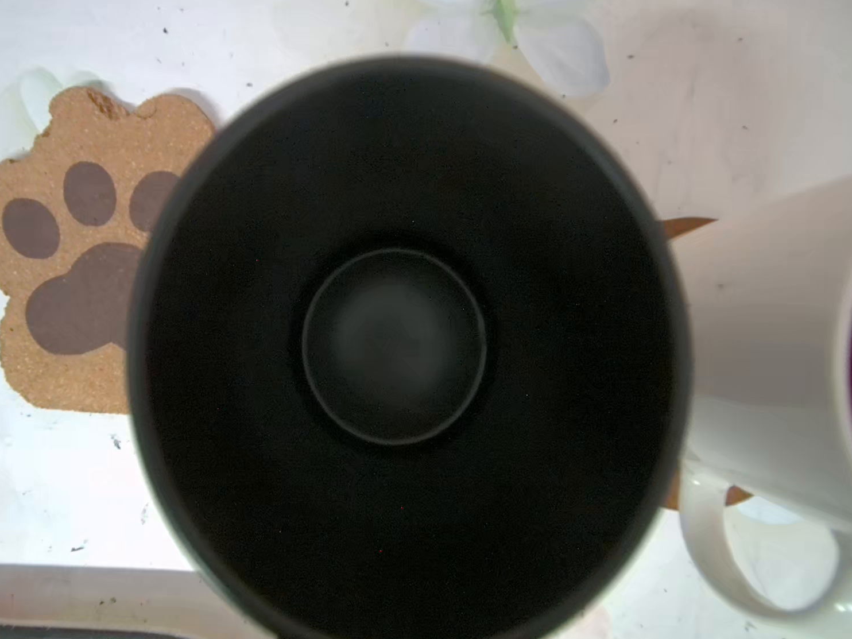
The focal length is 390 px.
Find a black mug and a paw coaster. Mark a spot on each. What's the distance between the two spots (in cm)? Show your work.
Black mug: pixel (407, 348), depth: about 14.5 cm
Paw coaster: pixel (66, 207), depth: about 15.4 cm
Gap across the image: about 14.5 cm
Depth gap = 15.4 - 14.5 = 0.9 cm
Straight-line distance = sqrt(gap across the image^2 + depth gap^2) = sqrt(14.5^2 + 0.9^2) = 14.5 cm
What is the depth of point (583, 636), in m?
0.166
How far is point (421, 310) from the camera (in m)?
0.145
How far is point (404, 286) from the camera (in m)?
0.144
